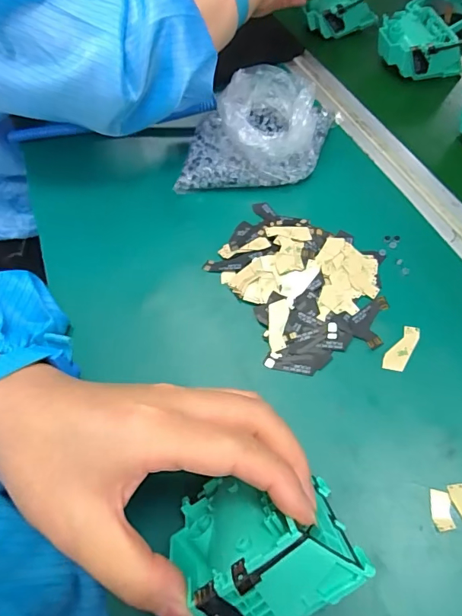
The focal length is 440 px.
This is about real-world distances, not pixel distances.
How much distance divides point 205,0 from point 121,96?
15.8cm

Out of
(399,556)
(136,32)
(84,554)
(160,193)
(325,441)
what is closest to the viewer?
(84,554)

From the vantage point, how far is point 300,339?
12.01 inches

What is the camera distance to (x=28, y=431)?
0.206 meters

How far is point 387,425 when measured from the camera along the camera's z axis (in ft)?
0.892

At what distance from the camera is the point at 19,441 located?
0.206m

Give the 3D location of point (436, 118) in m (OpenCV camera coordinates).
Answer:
(0.214, -0.197, 0.426)

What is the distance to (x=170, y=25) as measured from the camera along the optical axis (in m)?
0.315

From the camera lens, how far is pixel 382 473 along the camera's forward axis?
0.259 m

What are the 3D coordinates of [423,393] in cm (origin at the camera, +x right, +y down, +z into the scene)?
(12.4, 5.4, 27.7)

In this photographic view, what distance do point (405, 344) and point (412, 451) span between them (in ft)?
0.229

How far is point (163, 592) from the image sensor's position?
0.188 meters

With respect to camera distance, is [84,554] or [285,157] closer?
[84,554]

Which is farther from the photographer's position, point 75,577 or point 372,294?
point 372,294

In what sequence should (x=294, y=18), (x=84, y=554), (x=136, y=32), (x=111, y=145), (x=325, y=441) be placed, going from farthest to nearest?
(x=294, y=18) > (x=111, y=145) > (x=136, y=32) > (x=325, y=441) > (x=84, y=554)

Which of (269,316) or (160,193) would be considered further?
(160,193)

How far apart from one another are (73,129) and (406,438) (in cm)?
42.7

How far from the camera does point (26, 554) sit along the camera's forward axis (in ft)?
0.785

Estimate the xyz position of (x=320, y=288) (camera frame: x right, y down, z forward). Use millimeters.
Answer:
(67, -15, 319)

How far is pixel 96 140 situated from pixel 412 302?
351 millimetres

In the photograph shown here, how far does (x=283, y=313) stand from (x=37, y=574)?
7.99 inches

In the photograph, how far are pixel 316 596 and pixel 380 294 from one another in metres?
0.195

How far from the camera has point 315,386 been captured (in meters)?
0.290
